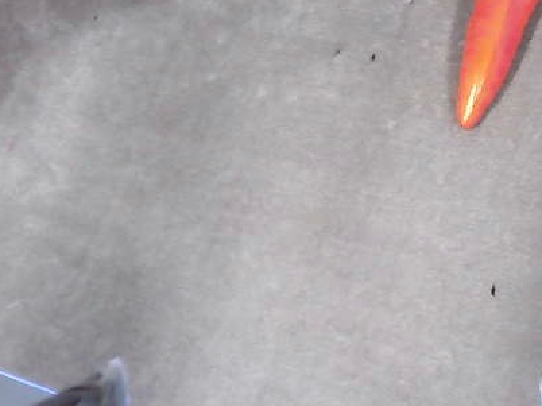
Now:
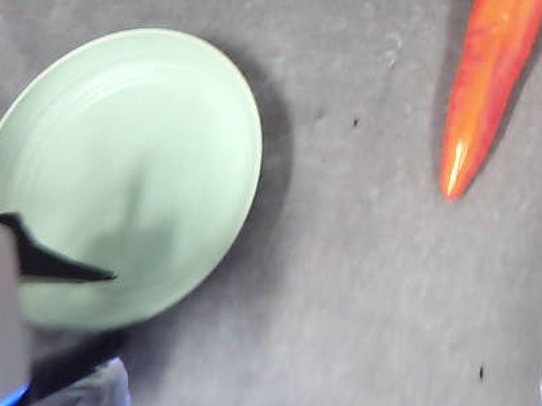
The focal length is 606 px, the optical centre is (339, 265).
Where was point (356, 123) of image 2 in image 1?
[374, 58]
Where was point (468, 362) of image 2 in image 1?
[480, 281]
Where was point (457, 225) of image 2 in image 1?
[472, 154]
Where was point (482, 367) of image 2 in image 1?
[493, 285]
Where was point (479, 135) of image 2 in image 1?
[495, 65]
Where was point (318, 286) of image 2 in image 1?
[337, 212]
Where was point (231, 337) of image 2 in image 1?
[252, 261]
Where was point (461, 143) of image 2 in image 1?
[478, 72]
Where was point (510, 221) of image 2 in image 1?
[523, 149]
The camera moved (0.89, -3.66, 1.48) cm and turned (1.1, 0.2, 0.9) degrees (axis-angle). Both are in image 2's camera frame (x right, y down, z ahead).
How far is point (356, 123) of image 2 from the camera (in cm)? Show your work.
Same point in image 1: (374, 58)
Lens distortion: small
Without the rotation = (374, 58) rotated by (-1.1, -0.2, -0.9) degrees = (369, 70)
Disparity in y = 70 - 123 = -53 px
Pixels from centre = 70 - 265 = -195 px
Depth = (focal length × move down - pixels from centre × move ahead) / disparity = (606 × (-3.66) - (-195) × 1.48) / (-53) = (-2217.96 - (-288.6)) / (-53) = -1929.36 / (-53) = 36.4 cm
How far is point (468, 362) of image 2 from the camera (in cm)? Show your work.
Same point in image 1: (480, 281)
Lens distortion: small
Without the rotation = (480, 281) rotated by (-1.1, -0.2, -0.9) degrees = (478, 290)
Disparity in y = 290 - 362 = -72 px
Pixels from centre = 290 - 265 = 25 px
Depth = (focal length × move down - pixels from centre × move ahead) / disparity = (606 × (-3.66) - 25 × 1.48) / (-72) = (-2217.96 - 37) / (-72) = -2254.96 / (-72) = 31.3 cm
